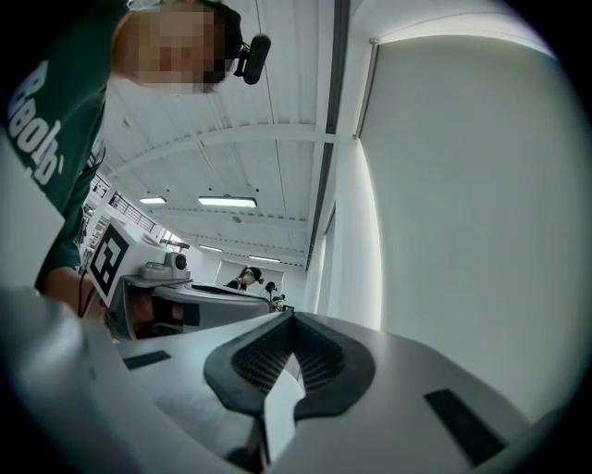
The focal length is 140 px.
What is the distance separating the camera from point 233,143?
1511 mm

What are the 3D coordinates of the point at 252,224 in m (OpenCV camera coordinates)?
(-0.946, -0.330, 2.973)

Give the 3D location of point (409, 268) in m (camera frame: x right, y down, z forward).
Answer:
(0.337, 0.084, 0.343)

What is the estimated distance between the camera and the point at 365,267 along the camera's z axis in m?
0.54

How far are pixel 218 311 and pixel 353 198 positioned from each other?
770mm

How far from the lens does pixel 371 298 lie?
486 mm

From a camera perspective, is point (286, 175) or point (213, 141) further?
point (286, 175)

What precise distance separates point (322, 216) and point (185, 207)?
337.4 cm

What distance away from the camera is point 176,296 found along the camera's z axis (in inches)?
3.48

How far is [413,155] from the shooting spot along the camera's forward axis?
1.088 feet

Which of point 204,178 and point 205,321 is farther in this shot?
point 204,178

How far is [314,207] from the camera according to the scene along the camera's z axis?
216.4 centimetres

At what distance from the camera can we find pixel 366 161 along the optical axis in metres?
0.80

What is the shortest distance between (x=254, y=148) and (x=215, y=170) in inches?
32.97

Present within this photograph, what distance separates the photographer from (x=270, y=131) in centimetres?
121.7

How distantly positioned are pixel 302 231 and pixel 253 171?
172.2 cm

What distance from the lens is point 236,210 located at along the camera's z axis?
289.5 centimetres

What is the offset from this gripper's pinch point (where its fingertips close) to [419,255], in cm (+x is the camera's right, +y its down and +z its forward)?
(34.3, -0.9, 19.8)

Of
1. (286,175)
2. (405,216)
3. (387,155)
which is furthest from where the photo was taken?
(286,175)

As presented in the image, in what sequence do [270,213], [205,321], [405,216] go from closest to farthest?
[205,321]
[405,216]
[270,213]

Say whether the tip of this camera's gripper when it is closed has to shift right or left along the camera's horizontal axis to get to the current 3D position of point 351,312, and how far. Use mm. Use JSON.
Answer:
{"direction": "right", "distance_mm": 223}

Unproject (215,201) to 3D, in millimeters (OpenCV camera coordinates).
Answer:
(-1327, -641, 2119)

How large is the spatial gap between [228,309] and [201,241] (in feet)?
18.38

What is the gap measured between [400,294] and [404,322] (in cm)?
8.6

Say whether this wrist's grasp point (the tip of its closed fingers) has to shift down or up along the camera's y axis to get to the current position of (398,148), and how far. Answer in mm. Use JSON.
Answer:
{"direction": "up", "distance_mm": 414}

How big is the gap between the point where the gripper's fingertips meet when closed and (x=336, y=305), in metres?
0.50

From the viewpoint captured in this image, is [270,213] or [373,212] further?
[270,213]
